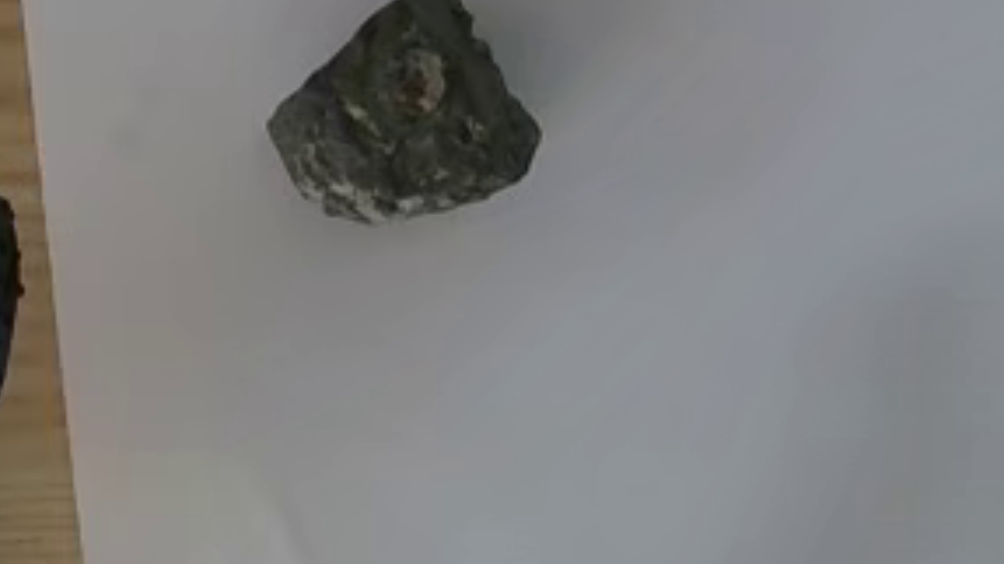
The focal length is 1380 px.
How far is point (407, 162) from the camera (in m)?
0.13
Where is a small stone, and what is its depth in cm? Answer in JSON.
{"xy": [411, 127], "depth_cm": 12.8}
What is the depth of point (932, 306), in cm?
15.1
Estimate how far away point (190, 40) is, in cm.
14.5
